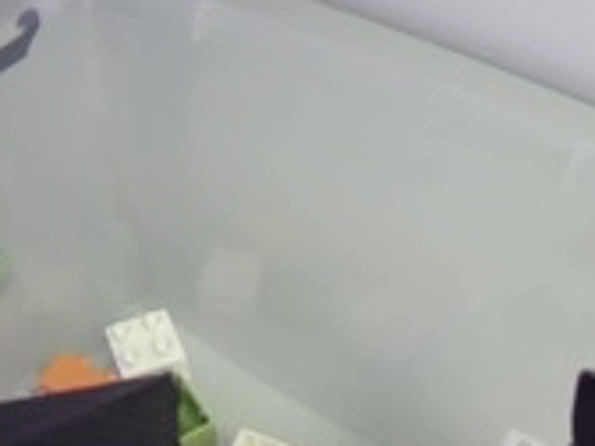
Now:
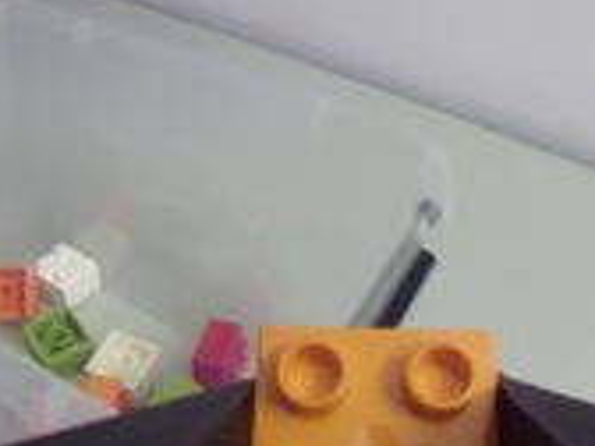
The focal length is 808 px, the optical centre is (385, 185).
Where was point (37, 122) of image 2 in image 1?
[133, 135]
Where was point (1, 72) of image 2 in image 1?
[84, 67]
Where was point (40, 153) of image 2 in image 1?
[138, 177]
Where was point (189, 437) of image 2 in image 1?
on the gripper
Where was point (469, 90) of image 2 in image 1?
out of view
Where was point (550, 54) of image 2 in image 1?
out of view
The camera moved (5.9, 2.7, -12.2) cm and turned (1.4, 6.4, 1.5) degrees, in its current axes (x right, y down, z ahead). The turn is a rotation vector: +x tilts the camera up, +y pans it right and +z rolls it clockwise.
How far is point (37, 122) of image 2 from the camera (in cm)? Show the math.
Match in image 1: (133, 135)
Lens distortion: too large to triangulate
Depth by eye ≈ 44.0 cm
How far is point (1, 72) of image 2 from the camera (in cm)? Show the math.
Match in image 1: (84, 67)
Lens distortion: too large to triangulate
Depth by eye ≈ 42.2 cm
